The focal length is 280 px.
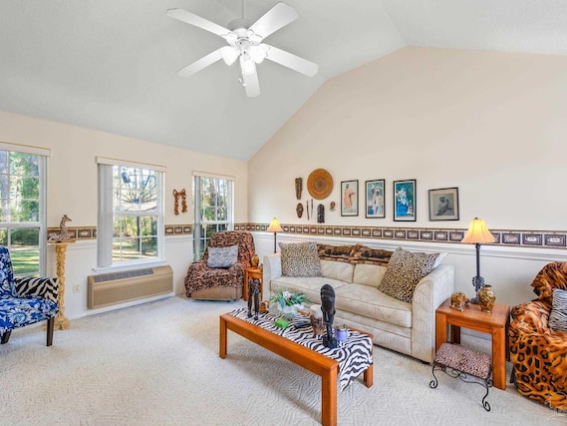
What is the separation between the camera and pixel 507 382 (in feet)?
7.39

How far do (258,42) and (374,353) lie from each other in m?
2.96

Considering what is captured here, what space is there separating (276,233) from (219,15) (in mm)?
3263

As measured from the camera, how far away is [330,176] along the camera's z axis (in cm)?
438

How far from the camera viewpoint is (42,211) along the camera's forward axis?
134 inches

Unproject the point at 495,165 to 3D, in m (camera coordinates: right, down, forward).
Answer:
(2.22, -0.50, 2.96)

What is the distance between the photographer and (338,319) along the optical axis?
3.10 m

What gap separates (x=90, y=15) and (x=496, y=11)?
3481 millimetres

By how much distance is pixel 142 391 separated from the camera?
213 cm

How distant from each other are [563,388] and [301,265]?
259 cm

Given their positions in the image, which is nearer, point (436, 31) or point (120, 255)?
point (436, 31)

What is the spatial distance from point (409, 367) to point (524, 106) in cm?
276

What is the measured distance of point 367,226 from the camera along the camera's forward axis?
13.1 ft

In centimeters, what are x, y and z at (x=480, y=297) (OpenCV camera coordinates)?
(173, 74, 247)

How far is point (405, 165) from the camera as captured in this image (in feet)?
11.9

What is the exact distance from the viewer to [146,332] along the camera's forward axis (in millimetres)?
3177

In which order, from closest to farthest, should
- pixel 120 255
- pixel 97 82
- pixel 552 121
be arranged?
pixel 552 121, pixel 97 82, pixel 120 255

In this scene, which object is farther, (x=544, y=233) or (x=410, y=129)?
(x=410, y=129)

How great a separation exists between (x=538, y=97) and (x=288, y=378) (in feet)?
11.4

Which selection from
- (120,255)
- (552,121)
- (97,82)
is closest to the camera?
(552,121)

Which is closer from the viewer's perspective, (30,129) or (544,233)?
(544,233)

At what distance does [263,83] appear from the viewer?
158 inches

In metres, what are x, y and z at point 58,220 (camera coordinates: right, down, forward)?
(-2.82, 0.10, 3.50)
